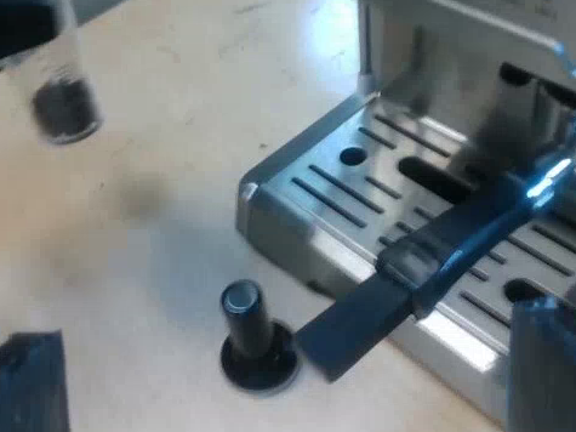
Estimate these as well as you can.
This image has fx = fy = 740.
**How do the black-knobbed tamper at (254, 339) and the point at (73, 157) compare, which is closer to the camera?**
the black-knobbed tamper at (254, 339)

**How far are the point at (209, 86) and the table at (118, 240) from each other (centimeters)?**
18.3 centimeters

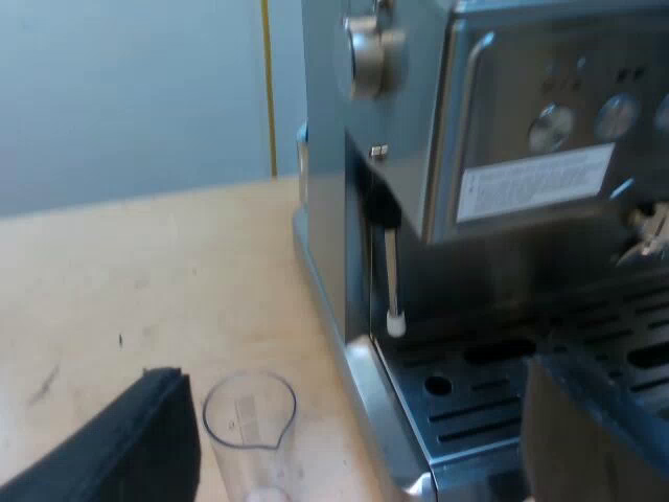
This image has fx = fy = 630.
**How do the table at (125, 273) and the coffee machine at (418, 157) compare, which is closer to the camera?**
the coffee machine

**How far are the table at (125, 273) and the coffee machine at (418, 157) from each other (centimeters)?**
40.6 centimeters

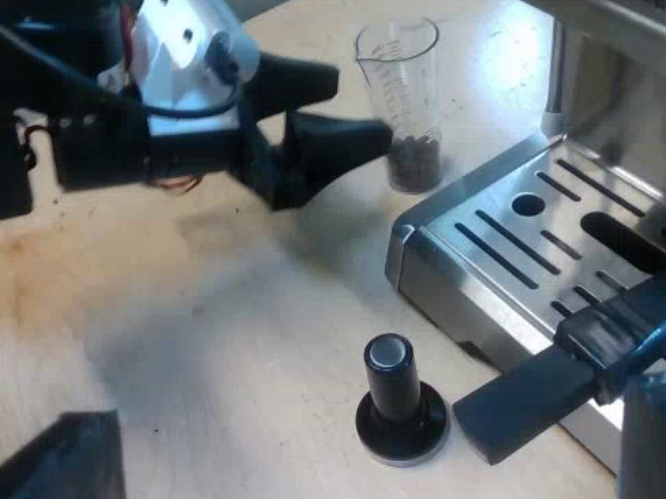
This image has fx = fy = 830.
**How do the bench at (182, 334) and the jutting dark handle at (591, 355) compare, which is closer to the camera?**
the jutting dark handle

**How far are the point at (29, 44) and the tamper at (397, 402) from each other (centimeters)?**
24.3 centimeters

